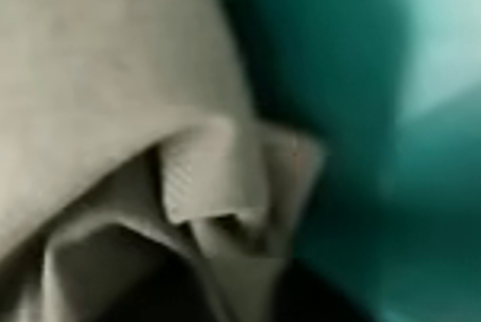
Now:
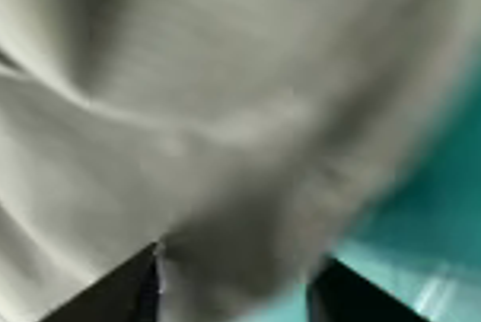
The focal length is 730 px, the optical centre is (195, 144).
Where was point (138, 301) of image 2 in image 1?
on the gripper
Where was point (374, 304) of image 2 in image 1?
on the gripper
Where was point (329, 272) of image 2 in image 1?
on the gripper
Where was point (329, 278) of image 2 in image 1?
on the gripper
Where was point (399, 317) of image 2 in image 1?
on the gripper
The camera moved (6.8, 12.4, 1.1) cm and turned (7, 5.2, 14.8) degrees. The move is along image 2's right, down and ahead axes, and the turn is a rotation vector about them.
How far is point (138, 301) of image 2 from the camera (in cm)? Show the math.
In image 1: it moves with the camera, so can't triangulate
Estimated depth ≈ 13.4 cm
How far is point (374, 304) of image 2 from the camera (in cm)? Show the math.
In image 1: it moves with the camera, so can't triangulate
Estimated depth ≈ 12.8 cm
